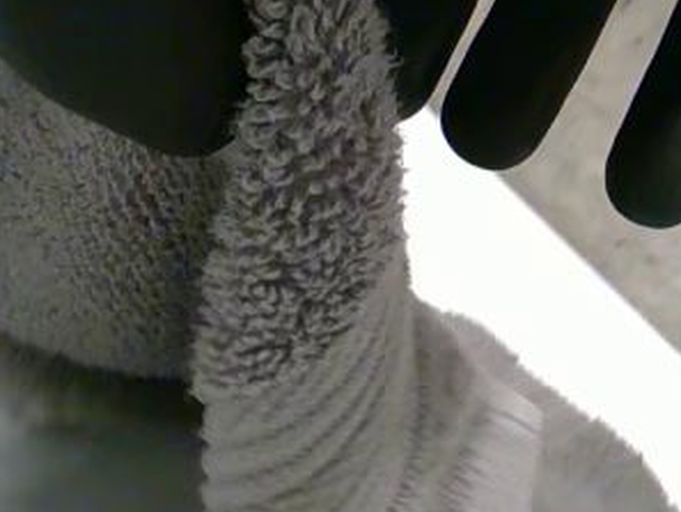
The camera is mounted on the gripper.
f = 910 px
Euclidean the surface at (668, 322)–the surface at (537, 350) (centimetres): 17.7
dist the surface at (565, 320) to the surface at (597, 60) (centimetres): 18.9
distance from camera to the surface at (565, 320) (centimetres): 55.1
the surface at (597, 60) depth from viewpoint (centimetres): 61.3
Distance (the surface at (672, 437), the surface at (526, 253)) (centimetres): 14.6
